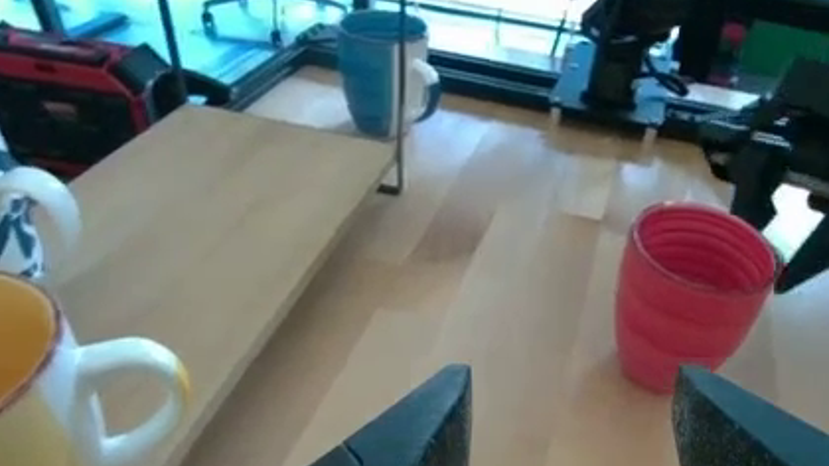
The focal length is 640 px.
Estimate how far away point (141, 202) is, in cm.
44.5
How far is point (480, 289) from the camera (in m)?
0.49
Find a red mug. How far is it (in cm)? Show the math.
Location: (699, 259)
Opposite edges: (656, 392), (717, 211)
Size in pixels = sqrt((717 - 656)^2 + (392 - 211)^2) = 191 px
Real size ≈ 12.4 cm
Depth = focal length * real size / size in pixels = 640 * 12.4 / 191 = 41.5 cm
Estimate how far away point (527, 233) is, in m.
0.55
